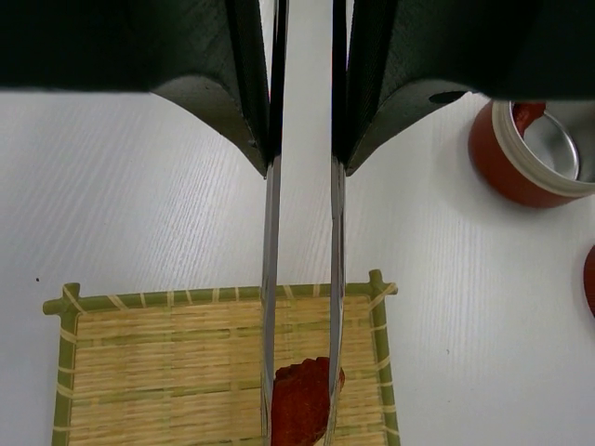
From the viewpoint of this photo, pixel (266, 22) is 34.3cm away.
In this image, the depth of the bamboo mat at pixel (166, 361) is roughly 23.4cm.
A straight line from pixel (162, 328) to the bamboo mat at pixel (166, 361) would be 2.1cm long.
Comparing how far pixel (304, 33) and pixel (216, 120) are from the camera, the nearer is pixel (216, 120).
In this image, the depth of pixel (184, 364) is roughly 23.5cm.
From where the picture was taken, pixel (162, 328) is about 23.7cm away.
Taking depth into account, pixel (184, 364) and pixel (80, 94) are 23.7cm apart.
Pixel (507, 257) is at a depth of 30.4cm.
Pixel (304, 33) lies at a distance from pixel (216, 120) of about 30.0cm.
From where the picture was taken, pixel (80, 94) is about 30.3cm away.
